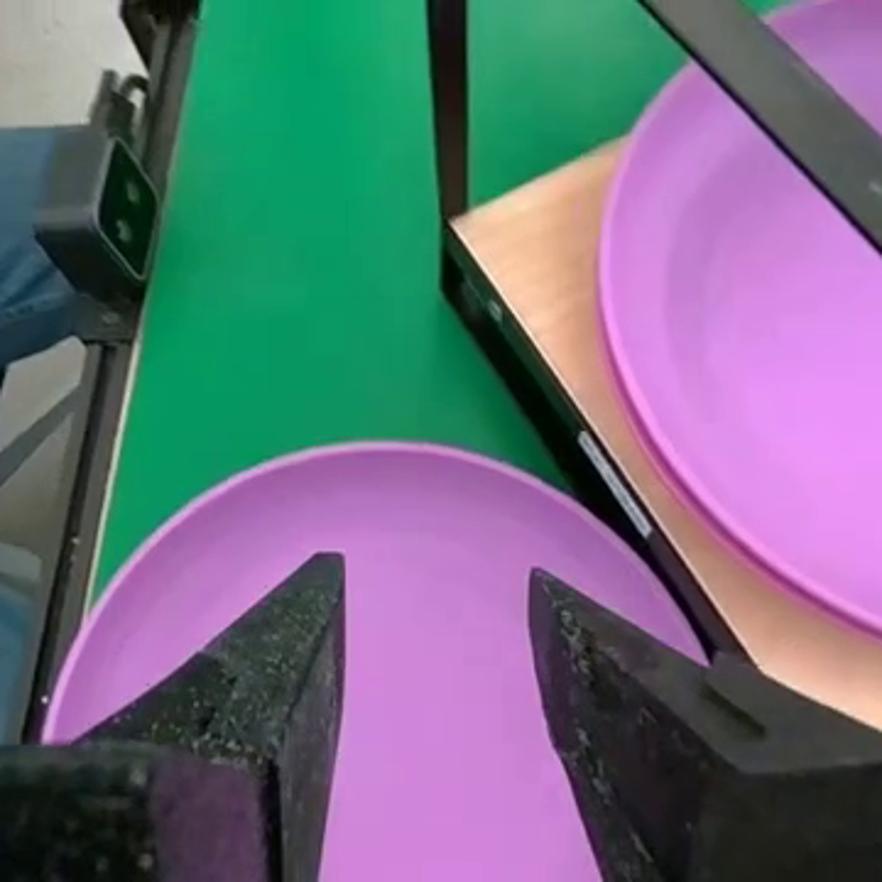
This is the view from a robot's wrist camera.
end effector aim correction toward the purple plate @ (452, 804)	Right: 2.0 cm; down: 12.5 cm.
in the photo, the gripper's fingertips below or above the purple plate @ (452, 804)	Above.
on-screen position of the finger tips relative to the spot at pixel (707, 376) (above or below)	Below.
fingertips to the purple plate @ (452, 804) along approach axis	8.5 cm.
